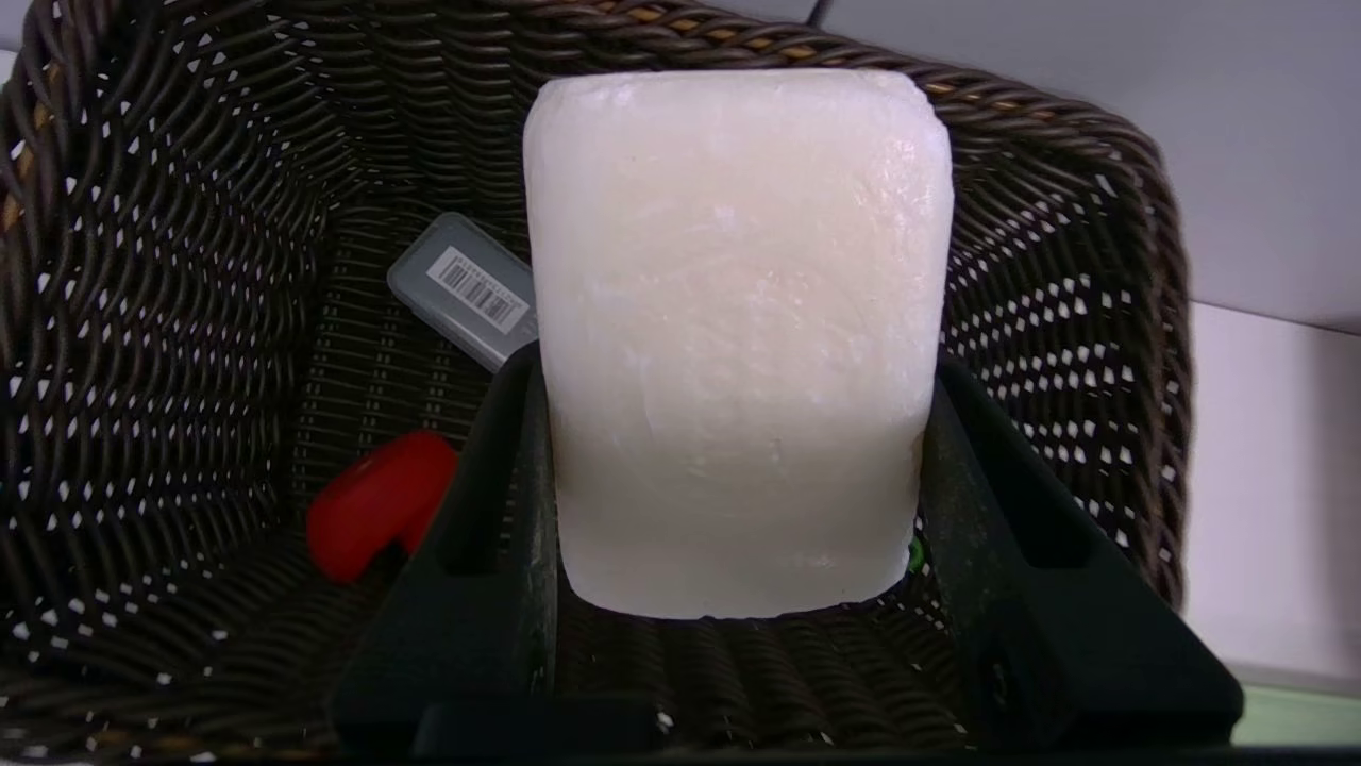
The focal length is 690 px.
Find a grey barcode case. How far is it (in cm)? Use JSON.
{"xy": [468, 289], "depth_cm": 24.7}
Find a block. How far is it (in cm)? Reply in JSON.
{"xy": [734, 319], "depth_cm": 9.5}
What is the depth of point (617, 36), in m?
0.19
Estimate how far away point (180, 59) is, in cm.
18.1
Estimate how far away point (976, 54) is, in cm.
19.9
